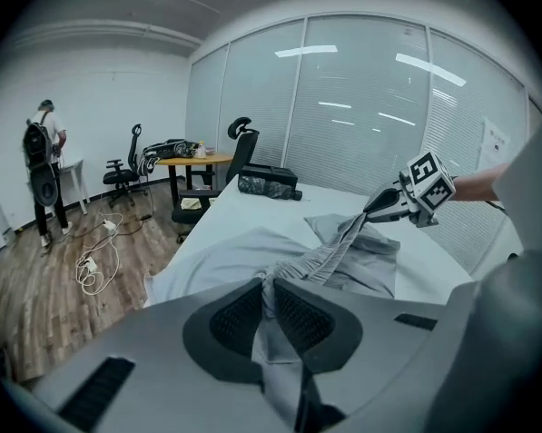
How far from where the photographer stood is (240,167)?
0.902 meters

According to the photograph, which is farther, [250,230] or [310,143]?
[310,143]

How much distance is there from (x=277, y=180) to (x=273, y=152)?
89.2 cm

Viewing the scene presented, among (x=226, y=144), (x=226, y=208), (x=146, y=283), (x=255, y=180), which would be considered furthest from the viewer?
(x=226, y=144)

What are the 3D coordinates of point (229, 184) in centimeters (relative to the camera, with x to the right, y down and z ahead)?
(-18.1, -13.8, 57.0)

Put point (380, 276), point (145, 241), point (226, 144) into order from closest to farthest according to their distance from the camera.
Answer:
point (380, 276) < point (145, 241) < point (226, 144)

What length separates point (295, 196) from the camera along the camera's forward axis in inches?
20.80

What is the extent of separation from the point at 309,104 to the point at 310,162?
1.672ft

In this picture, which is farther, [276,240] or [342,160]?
[342,160]

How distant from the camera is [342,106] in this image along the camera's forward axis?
819mm

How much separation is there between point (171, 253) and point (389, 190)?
1433 mm

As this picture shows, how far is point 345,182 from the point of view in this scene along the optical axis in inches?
40.49

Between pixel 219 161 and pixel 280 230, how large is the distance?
3.548ft

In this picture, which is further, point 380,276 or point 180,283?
point 380,276

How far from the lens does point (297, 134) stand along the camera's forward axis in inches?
43.45

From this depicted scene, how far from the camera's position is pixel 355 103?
0.758 meters

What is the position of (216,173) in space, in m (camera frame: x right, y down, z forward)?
(-0.773, -0.608, 1.816)

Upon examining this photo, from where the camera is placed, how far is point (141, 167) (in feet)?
2.817

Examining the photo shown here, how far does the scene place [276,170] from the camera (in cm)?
63.4

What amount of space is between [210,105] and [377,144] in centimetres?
207.9

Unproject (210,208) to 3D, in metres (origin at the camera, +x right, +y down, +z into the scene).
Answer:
(-0.173, -0.023, 0.370)

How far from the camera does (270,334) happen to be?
0.135m

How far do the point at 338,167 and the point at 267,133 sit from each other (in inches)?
30.05
